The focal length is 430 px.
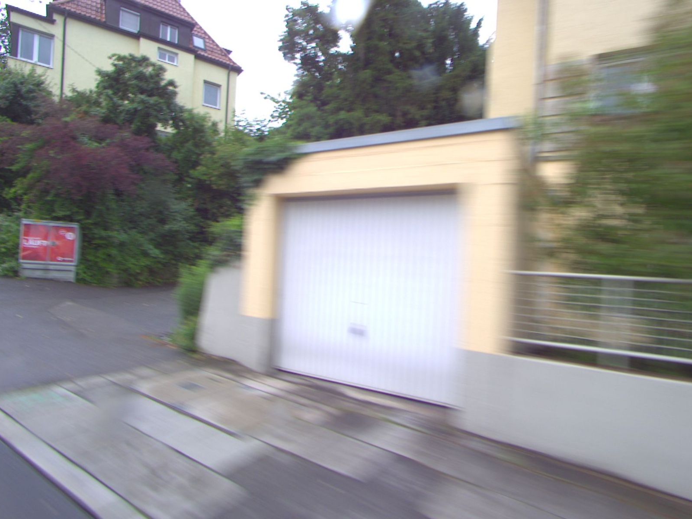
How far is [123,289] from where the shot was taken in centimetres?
1098

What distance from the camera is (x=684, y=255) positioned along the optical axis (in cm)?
312

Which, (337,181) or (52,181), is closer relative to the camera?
(337,181)

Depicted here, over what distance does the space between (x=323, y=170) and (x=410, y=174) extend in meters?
1.06

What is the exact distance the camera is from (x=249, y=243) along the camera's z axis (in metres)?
5.30

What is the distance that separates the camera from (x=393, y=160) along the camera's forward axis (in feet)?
13.9

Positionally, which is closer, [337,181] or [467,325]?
[467,325]

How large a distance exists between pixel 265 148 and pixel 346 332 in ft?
7.44

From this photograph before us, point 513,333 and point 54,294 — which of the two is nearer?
point 513,333

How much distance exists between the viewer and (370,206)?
463 cm

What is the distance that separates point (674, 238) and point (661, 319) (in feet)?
2.08

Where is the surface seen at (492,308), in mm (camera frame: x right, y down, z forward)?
(1275, 407, 3650)

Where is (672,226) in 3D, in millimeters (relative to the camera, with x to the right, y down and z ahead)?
(2620, -255, 3312)

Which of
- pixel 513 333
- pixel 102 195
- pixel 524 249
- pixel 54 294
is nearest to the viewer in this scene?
pixel 513 333

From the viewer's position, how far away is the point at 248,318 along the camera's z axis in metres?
5.23

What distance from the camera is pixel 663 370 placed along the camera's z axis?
11.5 feet

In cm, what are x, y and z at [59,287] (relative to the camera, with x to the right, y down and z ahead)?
(-642, 61, 988)

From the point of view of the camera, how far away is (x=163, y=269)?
522 inches

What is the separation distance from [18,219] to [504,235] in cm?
1277

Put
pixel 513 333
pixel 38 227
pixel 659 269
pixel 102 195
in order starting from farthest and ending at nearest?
1. pixel 102 195
2. pixel 38 227
3. pixel 513 333
4. pixel 659 269

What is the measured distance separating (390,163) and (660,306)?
9.30 ft

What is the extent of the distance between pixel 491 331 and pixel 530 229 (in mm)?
1713

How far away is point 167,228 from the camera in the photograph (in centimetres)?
1237
